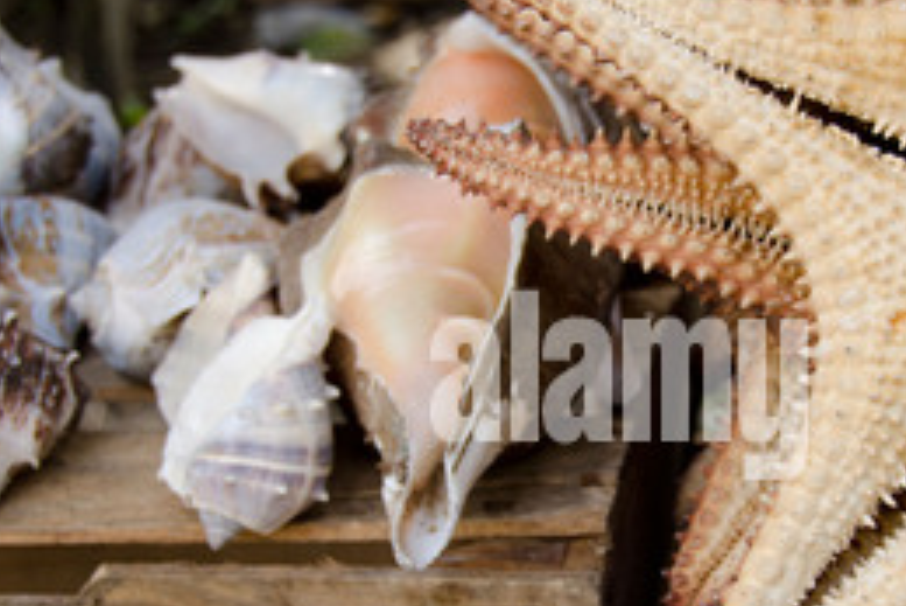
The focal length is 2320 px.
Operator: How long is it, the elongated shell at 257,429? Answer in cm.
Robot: 9.5 centimeters.
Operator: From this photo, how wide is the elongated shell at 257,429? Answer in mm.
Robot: 59 millimeters, roughly.
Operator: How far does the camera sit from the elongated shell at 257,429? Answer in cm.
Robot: 85.1 centimeters, roughly.
